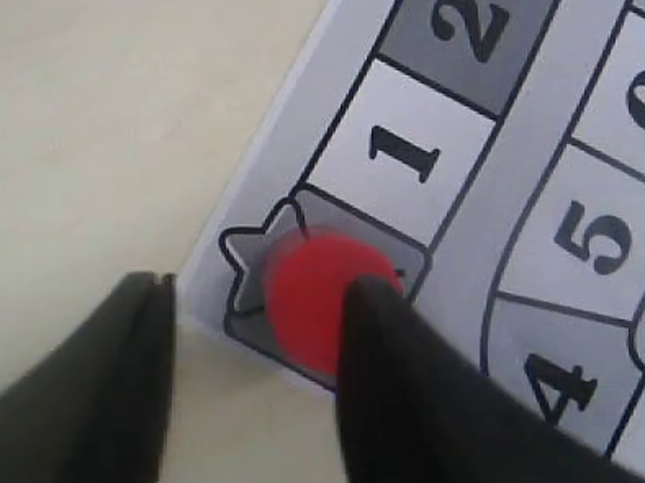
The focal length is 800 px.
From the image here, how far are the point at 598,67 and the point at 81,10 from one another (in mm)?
163

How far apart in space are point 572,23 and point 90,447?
226 mm

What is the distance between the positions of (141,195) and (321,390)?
0.081 metres

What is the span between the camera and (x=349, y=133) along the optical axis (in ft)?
0.823

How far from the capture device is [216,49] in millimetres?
246

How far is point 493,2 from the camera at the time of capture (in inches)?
9.96

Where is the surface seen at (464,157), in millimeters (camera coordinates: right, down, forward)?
(44, -26, 255)

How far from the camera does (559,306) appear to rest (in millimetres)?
260

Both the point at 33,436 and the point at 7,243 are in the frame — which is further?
the point at 7,243

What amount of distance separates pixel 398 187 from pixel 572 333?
0.228 feet

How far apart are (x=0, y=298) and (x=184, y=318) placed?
56mm

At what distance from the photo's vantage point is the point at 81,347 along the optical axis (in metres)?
0.091

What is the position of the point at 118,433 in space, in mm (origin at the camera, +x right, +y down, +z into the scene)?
(-22, 20, 87)

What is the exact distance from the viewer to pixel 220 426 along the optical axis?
0.251m

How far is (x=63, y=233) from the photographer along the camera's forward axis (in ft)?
0.800

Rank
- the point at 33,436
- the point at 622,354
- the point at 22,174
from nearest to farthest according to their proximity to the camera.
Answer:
the point at 33,436 < the point at 22,174 < the point at 622,354

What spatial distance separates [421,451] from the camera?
0.266ft

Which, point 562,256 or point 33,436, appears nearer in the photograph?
point 33,436

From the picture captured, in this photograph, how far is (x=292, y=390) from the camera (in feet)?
0.829

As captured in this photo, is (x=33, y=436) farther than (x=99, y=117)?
No

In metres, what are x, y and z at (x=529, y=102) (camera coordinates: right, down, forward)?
(0.065, -0.044, 0.256)

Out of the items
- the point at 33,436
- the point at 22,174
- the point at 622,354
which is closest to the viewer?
the point at 33,436
